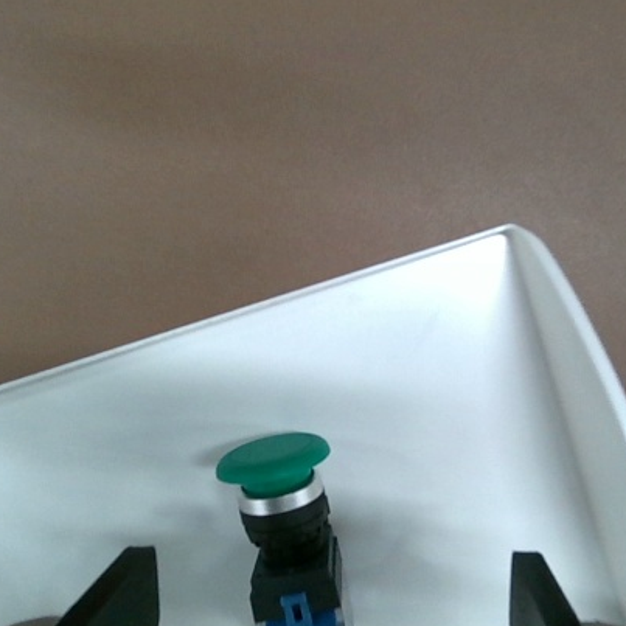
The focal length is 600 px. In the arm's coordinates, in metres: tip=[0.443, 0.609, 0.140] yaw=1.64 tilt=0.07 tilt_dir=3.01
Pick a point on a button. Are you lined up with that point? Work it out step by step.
Button: pixel (288, 547)
Where the gripper would land: (348, 484)
Gap right in the picture ~ -0.021 m
Gap up in the picture ~ -0.013 m
Picture right, in the arm's axes = (cos(yaw), sin(yaw)) = (cos(1.64), sin(1.64)) = (-0.069, 0.998)
Picture up, in the arm's axes = (-sin(yaw), cos(yaw)) = (-0.998, -0.069)
Move = gap right * picture right + gap up * picture up = -0.021 * (-0.069, 0.998) + (-0.013) * (-0.998, -0.069) = (0.014, -0.020) m
Goal = tip + move = (0.443, 0.609) + (0.014, -0.020) = (0.457, 0.589) m
Distance to move = sqrt(0.014**2 + (-0.020)**2) = 0.024 m
Lined up (within 0.02 m)? 0.024 >= 0.02, so no
